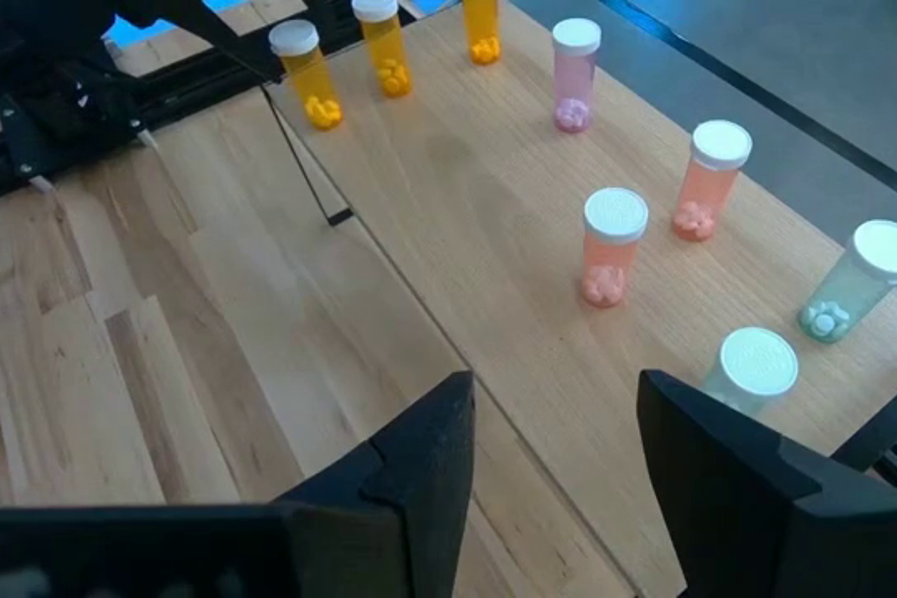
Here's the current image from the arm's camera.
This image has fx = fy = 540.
The off-center distance of the pink bottle at pixel <720, 138> from the gripper centerline is 8.2 centimetres to the right.
From the hand camera's perspective, the pink-purple bottle at pixel <575, 34> is offset from the gripper centerline by 8.9 centimetres up.
The forward distance from the fingertips along the approach axis to the pink bottle at pixel <720, 138> is 15.7 centimetres.
The left-right offset of the pink-purple bottle at pixel <575, 34> with respect to the end effector is 2.2 centimetres to the right.
To line up on the pink bottle at pixel <720, 138>, the camera view shows the gripper should go up.
Along the tool axis, the pink-purple bottle at pixel <575, 34> sits beyond the tool tip by 22.6 centimetres.
